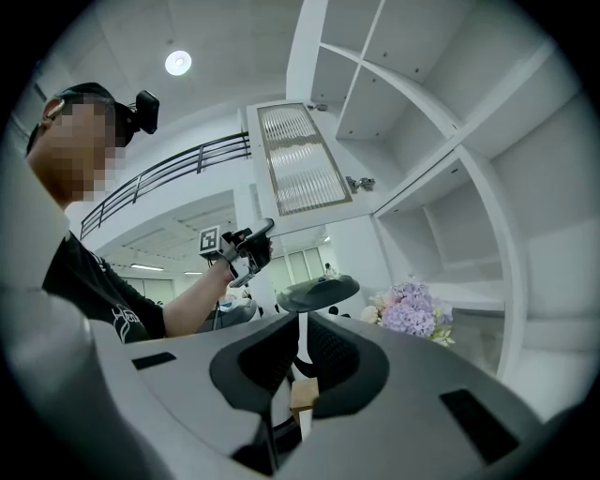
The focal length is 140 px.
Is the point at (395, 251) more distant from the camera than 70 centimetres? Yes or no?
no
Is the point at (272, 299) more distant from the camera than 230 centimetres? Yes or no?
no
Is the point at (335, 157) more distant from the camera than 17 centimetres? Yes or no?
yes
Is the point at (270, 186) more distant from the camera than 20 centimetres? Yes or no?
yes
